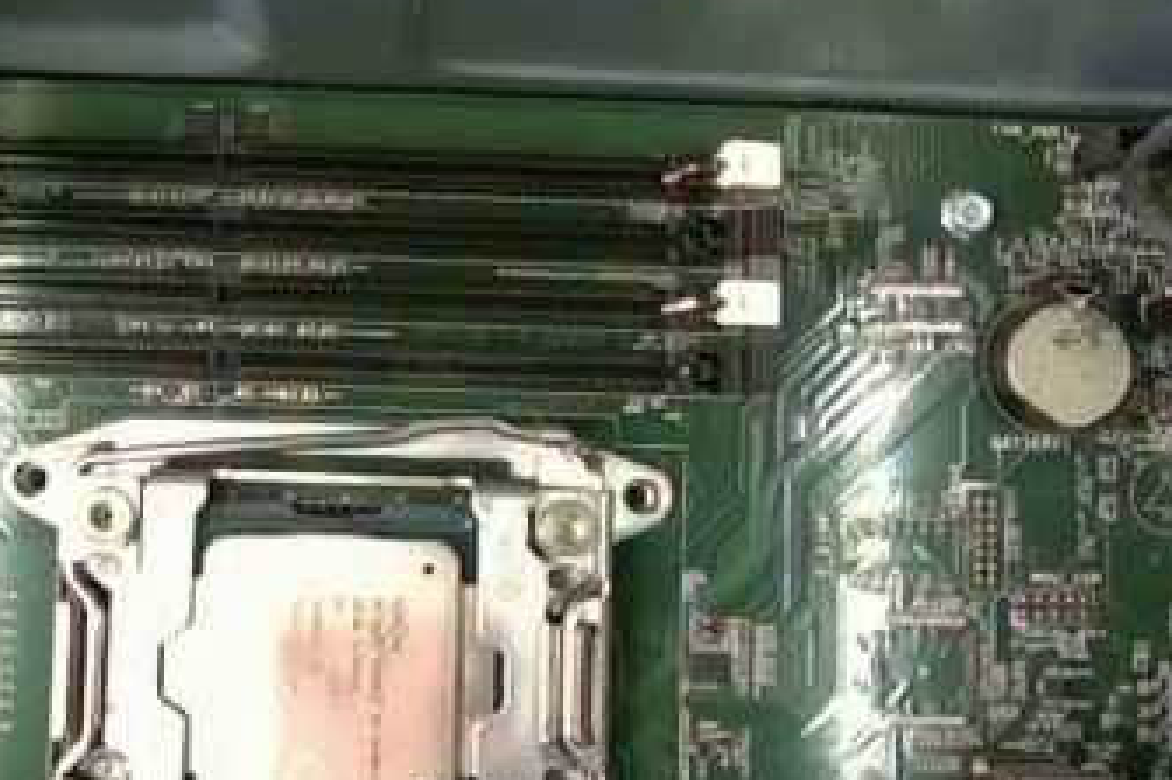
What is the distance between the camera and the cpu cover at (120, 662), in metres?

Somewhere near 0.205m.

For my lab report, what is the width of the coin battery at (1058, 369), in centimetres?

Looks like 2.3cm.

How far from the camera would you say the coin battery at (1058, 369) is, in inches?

It's about 8.4in away.

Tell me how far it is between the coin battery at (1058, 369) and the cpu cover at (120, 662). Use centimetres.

roughly 15.1cm

